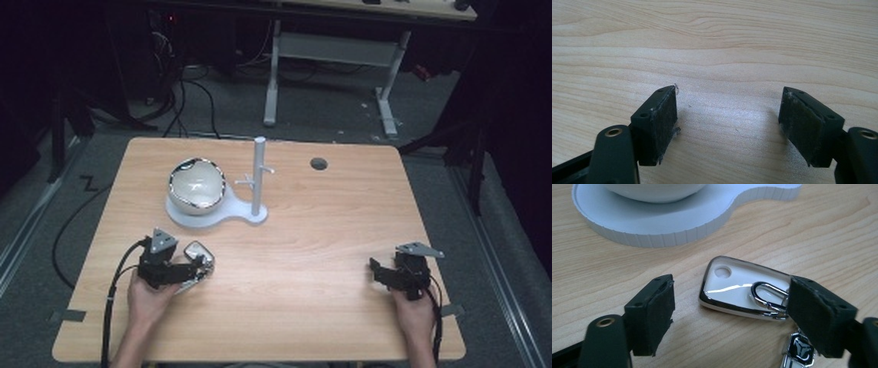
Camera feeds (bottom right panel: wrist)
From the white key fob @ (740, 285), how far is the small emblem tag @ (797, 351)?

0.057 metres

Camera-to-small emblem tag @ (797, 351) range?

0.105 metres

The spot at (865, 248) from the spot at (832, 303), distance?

0.151 metres

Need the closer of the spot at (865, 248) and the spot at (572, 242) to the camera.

the spot at (572, 242)

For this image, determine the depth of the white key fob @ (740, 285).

0.127 metres

